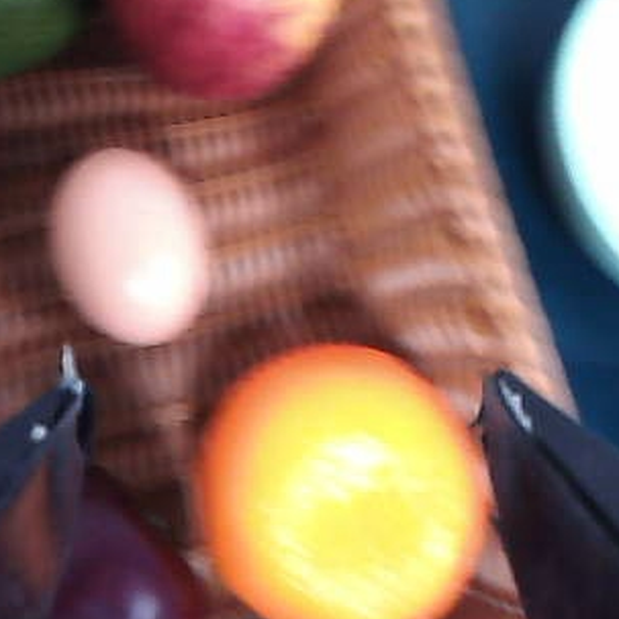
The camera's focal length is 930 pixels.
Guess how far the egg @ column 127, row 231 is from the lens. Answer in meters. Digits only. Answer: 0.265
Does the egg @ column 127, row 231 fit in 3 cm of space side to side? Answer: nope
